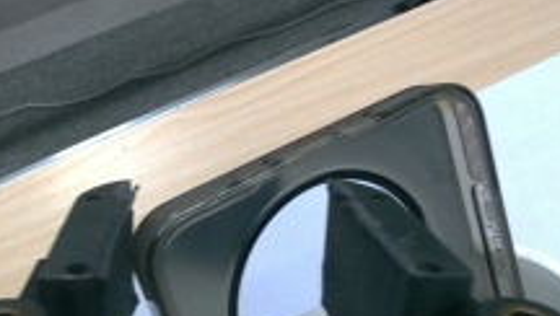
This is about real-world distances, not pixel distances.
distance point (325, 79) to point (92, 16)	1395 millimeters
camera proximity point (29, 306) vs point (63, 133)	point (29, 306)
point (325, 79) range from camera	363 millimeters
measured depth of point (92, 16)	1584 millimeters
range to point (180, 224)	90 millimeters
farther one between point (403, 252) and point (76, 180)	point (76, 180)
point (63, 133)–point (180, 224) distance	1294 millimeters
